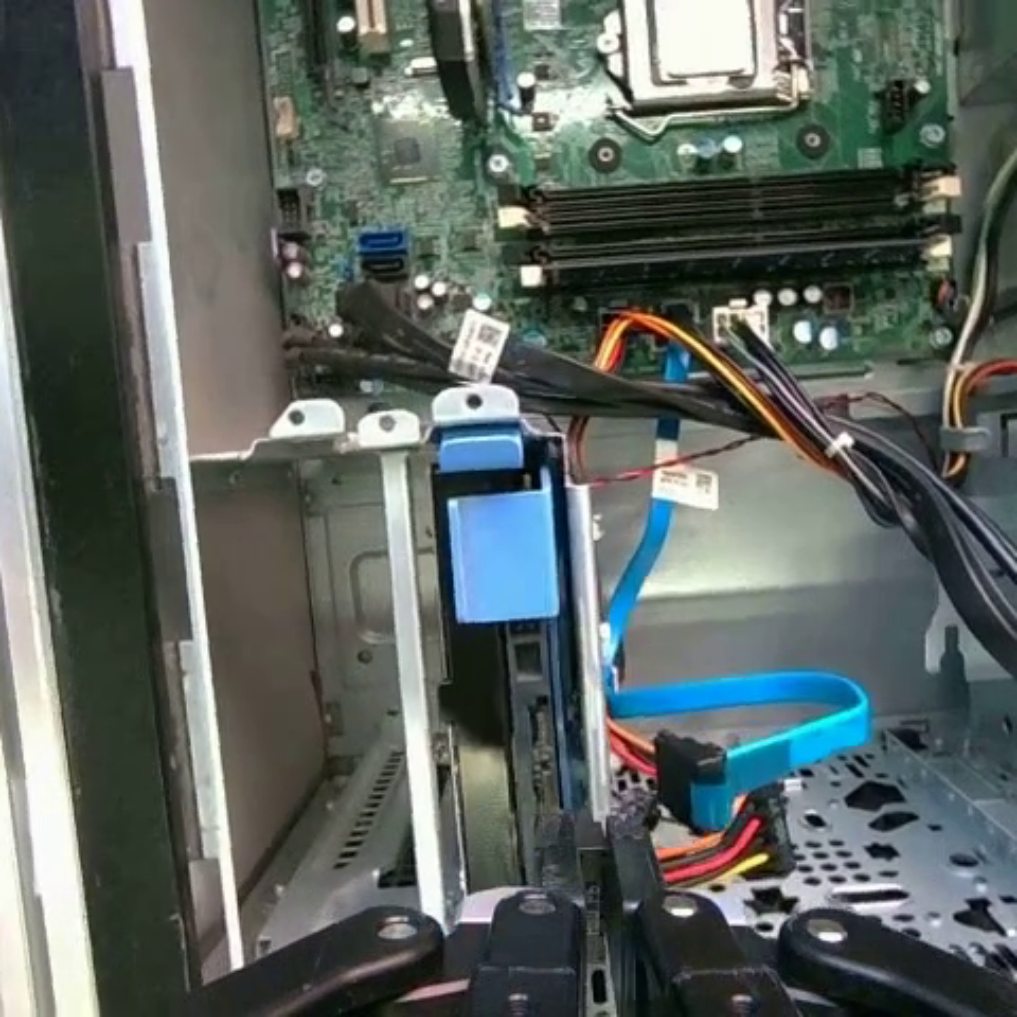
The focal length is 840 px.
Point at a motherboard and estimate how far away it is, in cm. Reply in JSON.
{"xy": [545, 168], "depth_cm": 30.1}
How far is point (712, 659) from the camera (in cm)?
33.5
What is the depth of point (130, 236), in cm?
15.5
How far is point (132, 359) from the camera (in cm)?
15.6
